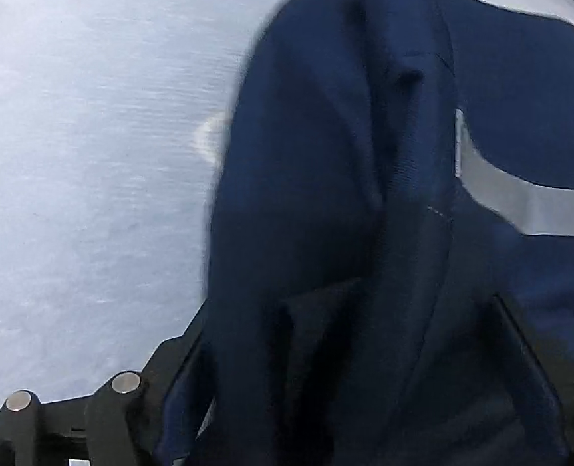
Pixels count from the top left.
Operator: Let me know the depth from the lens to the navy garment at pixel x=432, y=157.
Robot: 0.105m
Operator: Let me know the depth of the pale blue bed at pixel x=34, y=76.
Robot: 0.174m
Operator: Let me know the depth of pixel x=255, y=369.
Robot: 0.100m
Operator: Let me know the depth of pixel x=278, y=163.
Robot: 0.131m
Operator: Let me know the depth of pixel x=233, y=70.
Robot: 0.205m
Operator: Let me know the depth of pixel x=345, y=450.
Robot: 0.097m
